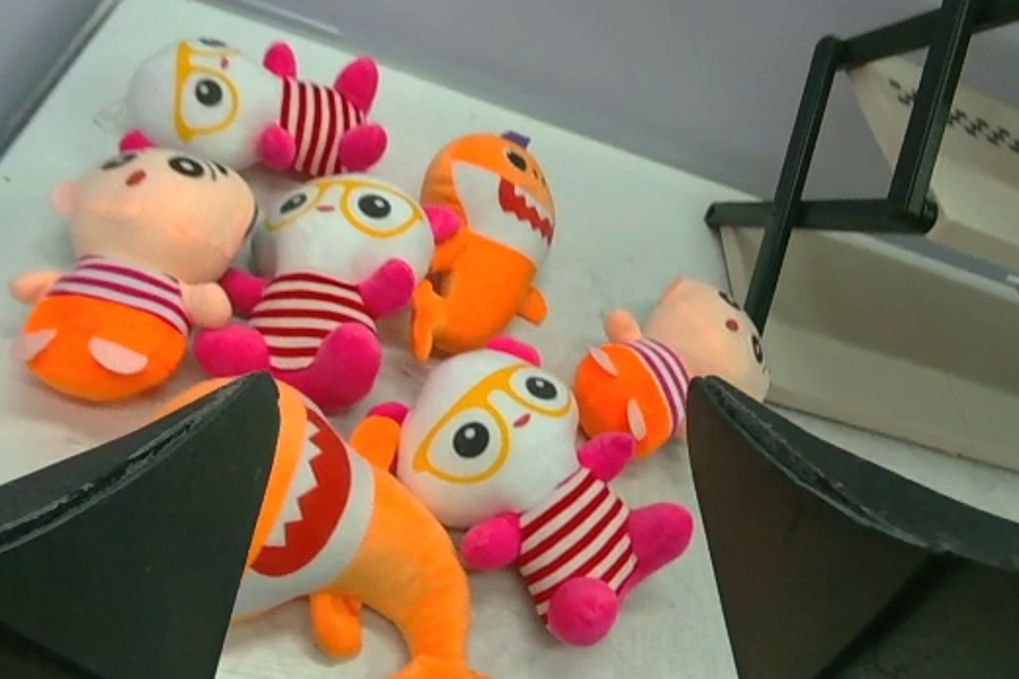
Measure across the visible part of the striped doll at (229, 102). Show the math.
Actual span ≈ 17.7 cm
Endpoints: (129, 90), (366, 119)
Span in pixels = √((366 − 129)² + (119 − 90)²) = 239 px
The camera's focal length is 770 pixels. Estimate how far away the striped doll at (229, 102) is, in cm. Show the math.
Distance = focal length × actual span / span in pixels = 770 × 17.7 / 239 = 57.0 cm
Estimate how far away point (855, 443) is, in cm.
68.5
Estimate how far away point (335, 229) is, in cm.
50.3
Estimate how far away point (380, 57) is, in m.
0.816
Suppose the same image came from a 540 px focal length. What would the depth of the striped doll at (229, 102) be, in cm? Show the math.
Distance = focal length × actual span / span in pixels = 540 × 17.7 / 239 = 40.0 cm
